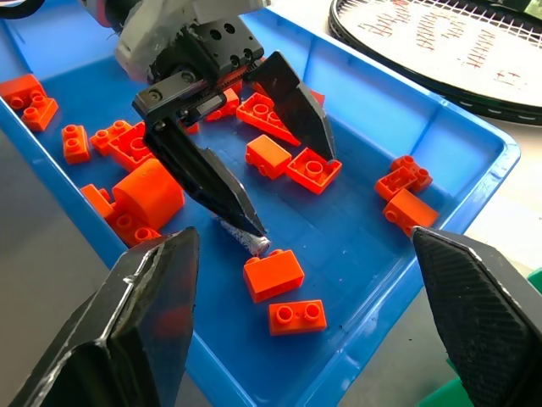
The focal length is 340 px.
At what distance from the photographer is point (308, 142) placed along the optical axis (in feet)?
0.71

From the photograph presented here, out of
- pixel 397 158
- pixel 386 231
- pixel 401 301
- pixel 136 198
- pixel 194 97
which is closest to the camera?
pixel 401 301

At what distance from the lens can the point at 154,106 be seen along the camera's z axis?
0.15 meters

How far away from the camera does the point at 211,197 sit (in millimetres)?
167

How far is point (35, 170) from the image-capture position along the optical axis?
173 millimetres

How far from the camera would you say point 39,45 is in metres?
0.28

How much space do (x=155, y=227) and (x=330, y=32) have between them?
1.087 ft

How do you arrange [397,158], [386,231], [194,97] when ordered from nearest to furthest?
[194,97], [386,231], [397,158]

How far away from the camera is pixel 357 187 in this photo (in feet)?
0.82

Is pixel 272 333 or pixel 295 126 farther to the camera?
pixel 295 126

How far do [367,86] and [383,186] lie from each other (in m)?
0.08

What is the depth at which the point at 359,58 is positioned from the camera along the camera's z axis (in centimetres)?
25.4

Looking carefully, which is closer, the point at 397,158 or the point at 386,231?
the point at 386,231

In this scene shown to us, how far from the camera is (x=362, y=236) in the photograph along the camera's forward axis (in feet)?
0.74

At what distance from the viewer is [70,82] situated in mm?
293

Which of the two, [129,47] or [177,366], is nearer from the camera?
[177,366]

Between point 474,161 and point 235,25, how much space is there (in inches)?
7.07

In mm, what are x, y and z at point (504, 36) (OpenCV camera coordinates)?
(300, -213, 419)

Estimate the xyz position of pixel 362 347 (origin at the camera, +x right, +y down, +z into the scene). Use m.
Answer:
(0.038, 0.057, 0.134)

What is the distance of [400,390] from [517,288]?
0.14 metres

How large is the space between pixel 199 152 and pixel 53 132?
0.551 feet

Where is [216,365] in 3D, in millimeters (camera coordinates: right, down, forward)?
(-19, 59, 123)

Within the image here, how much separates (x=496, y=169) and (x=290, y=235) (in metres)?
0.13
